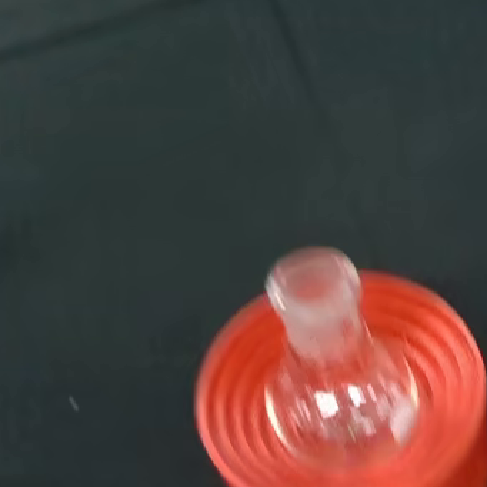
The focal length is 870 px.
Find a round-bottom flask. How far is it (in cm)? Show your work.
Location: (334, 370)
Opposite edges: (293, 253), (362, 460)
Span in pixels = sqrt((362 - 293)^2 + (460 - 253)^2) = 218 px
True span: about 6.9 cm
Depth = focal length * true span / span in pixels = 870 * 6.9 / 218 = 27.5 cm
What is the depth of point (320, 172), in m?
0.424
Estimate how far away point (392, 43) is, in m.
0.477
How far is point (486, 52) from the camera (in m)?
0.454
